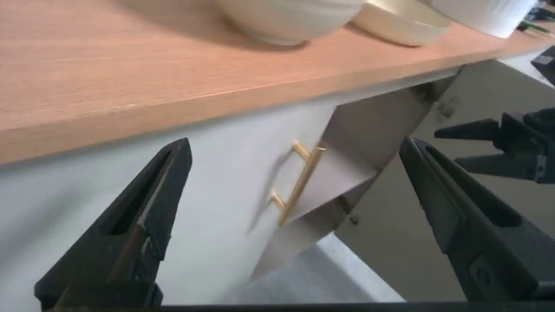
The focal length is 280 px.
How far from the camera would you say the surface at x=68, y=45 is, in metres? about 0.132 m
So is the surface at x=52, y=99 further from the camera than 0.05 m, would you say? yes
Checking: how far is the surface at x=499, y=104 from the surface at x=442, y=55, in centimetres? about 24.8 cm
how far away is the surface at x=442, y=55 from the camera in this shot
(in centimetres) about 33.9 cm
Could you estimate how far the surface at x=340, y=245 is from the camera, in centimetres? about 103.8 cm
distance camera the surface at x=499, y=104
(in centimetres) about 49.3 cm
